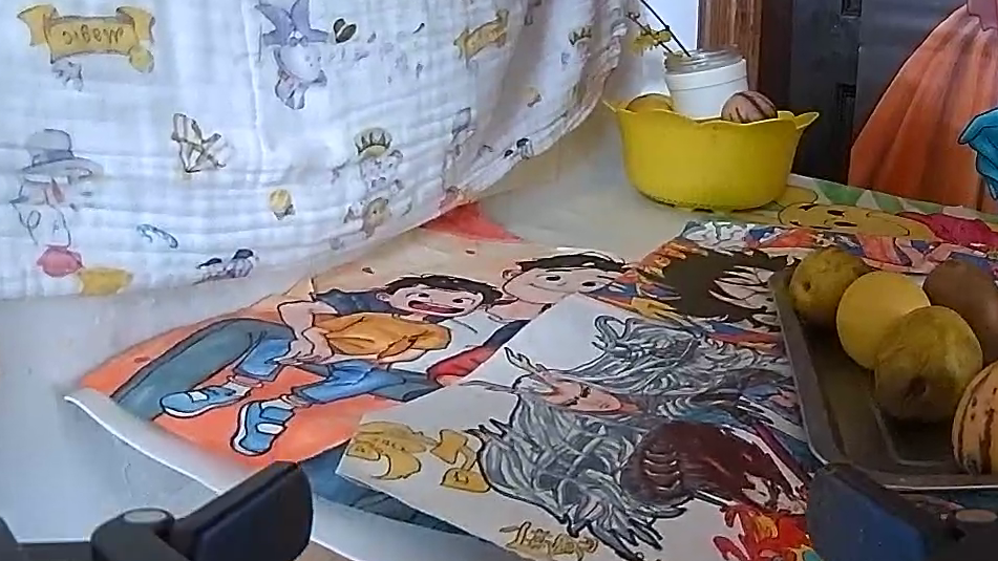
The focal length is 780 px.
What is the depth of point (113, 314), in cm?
35.3
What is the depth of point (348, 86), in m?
0.43
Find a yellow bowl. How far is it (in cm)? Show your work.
Pixel: (724, 166)
Endpoints: (622, 153), (793, 162)
Apparent span = sqrt((793 - 622)^2 + (162 - 153)^2) = 171 px
Physical span ≈ 16.8 cm
Depth = focal length * physical span / apparent span = 780 * 16.8 / 171 = 76.6 cm
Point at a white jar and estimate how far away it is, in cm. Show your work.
Pixel: (701, 81)
Endpoints: (668, 88), (747, 80)
Apparent span = sqrt((747 - 668)^2 + (88 - 80)^2) = 79 px
Physical span ≈ 7.7 cm
Depth = focal length * physical span / apparent span = 780 * 7.7 / 79 = 76.0 cm
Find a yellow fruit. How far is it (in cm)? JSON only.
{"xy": [876, 298], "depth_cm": 39.4}
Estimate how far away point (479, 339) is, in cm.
43.4
